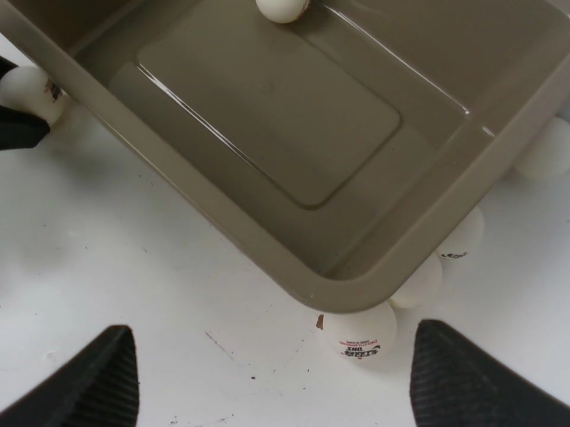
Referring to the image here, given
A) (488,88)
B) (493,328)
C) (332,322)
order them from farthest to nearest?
(488,88)
(493,328)
(332,322)

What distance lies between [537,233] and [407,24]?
0.163 m

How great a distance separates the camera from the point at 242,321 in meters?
0.321

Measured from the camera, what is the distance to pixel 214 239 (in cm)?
33.8

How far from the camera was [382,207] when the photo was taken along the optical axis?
352 millimetres

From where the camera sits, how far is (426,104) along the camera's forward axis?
1.249 feet

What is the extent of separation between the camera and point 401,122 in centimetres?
37.5

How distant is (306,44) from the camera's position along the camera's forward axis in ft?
1.286

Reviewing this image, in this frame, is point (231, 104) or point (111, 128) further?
point (231, 104)

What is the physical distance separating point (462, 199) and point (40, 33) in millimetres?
229

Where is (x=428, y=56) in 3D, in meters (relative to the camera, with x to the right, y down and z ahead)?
(0.098, -0.108, 0.378)

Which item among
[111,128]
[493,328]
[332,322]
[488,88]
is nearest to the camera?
[111,128]

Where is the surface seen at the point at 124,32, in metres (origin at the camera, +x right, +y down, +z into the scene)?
(-0.116, -0.131, 0.388)

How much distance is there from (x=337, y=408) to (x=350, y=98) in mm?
205

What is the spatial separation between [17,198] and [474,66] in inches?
12.08

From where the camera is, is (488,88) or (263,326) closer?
(263,326)

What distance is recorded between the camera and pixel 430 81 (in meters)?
0.386

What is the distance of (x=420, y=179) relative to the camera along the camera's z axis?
36.0 centimetres

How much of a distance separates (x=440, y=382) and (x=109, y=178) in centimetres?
28.9

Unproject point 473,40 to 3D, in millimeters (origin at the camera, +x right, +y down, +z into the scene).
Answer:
(118, -108, 347)

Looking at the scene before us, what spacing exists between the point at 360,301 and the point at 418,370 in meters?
0.121

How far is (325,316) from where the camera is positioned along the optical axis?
303 mm
